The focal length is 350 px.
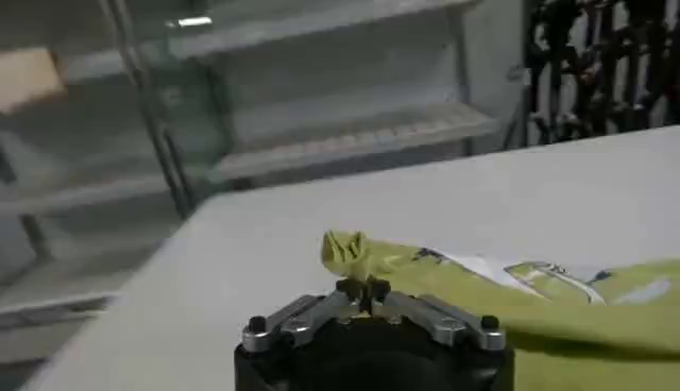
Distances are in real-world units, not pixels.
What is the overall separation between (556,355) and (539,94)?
118.5 centimetres

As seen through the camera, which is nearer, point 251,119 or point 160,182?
point 160,182

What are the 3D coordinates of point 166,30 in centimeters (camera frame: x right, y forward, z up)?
(-49.4, 98.4, 48.0)

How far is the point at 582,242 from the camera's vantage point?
1.071 ft

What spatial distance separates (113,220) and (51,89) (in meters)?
0.61

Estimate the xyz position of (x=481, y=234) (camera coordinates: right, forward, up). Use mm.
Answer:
(149, 371, -36)

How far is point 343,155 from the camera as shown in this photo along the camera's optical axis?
105.2 centimetres

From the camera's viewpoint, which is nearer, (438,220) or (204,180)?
(438,220)

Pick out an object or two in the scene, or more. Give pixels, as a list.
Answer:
- T-shirt (345,250)

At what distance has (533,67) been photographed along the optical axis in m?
1.18

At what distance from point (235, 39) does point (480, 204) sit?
80.4cm

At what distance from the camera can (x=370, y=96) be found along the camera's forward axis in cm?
134.7

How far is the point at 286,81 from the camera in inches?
51.89

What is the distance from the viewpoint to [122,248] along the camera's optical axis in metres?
1.48

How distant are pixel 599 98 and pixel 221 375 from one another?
1349mm

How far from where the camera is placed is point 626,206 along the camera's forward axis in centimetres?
37.1

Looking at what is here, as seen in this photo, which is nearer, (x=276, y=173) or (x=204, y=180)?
(x=204, y=180)

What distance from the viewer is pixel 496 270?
0.999 feet
